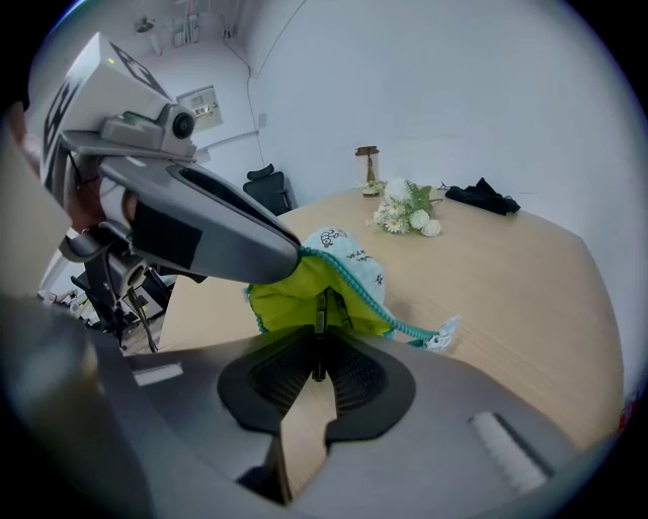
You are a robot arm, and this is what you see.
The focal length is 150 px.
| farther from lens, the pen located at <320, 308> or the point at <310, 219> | The point at <310, 219> |
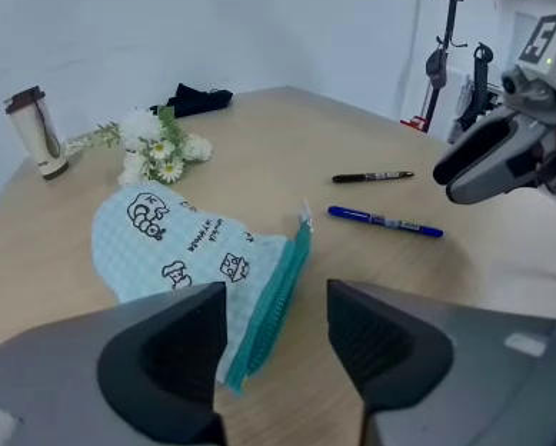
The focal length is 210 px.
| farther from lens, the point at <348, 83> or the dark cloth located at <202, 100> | The point at <348, 83> |
